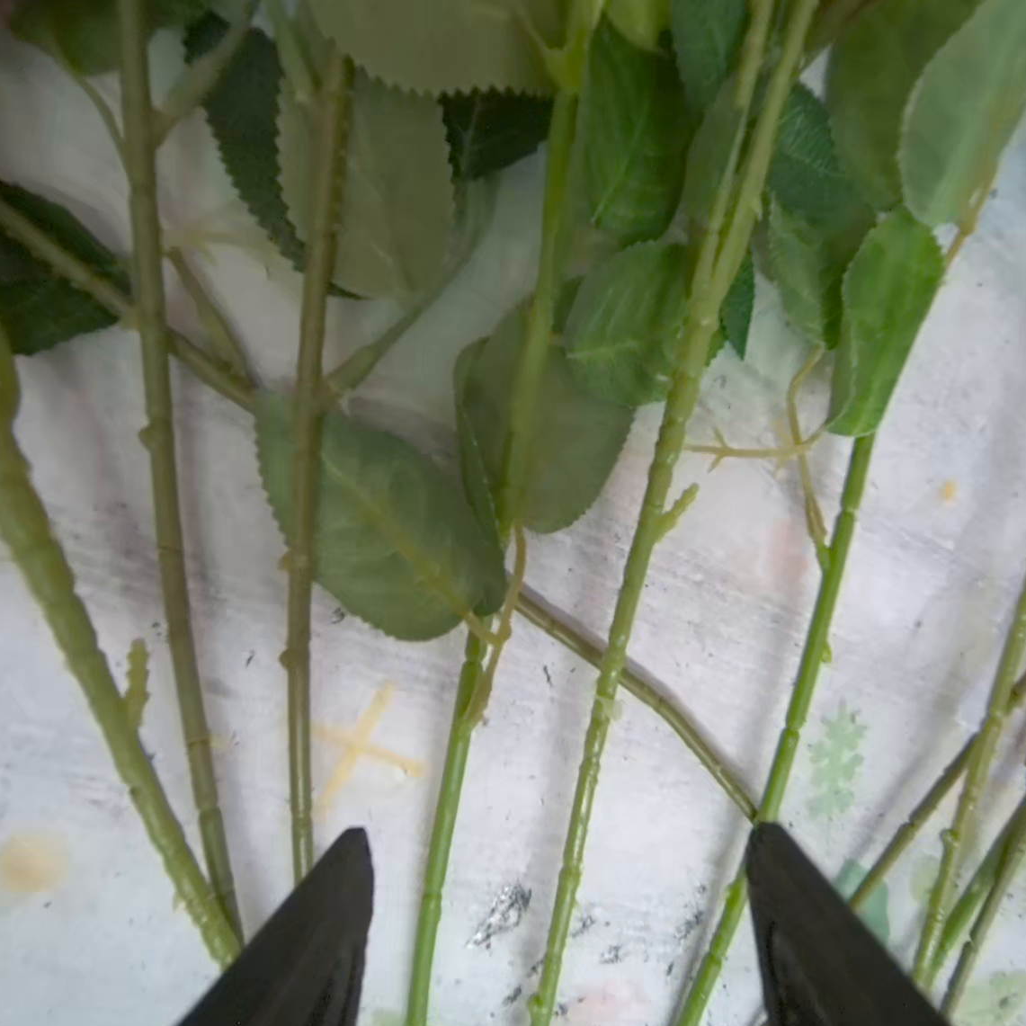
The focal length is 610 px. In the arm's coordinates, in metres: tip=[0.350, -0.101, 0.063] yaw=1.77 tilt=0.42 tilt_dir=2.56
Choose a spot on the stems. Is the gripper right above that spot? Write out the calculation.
Stems: pixel (448, 796)
Where the gripper would land: (501, 704)
Offset right in the picture: about -0.014 m
Offset up in the picture: about -0.019 m
Picture right, in the arm's axes = (cos(yaw), sin(yaw)) = (cos(1.77), sin(1.77)) = (-0.198, 0.980)
Picture up, in the arm's axes = (-sin(yaw), cos(yaw)) = (-0.980, -0.198)
Move = offset right * picture right + offset up * picture up = -0.014 * (-0.198, 0.980) + (-0.019) * (-0.980, -0.198) = (0.021, -0.010) m
New position = tip + move = (0.350, -0.101) + (0.021, -0.010) = (0.371, -0.111) m
Distance to move = sqrt(0.021^2 + (-0.010)^2) = 0.023 m
Lined up (within 0.02 m)? 0.023 >= 0.02, so no
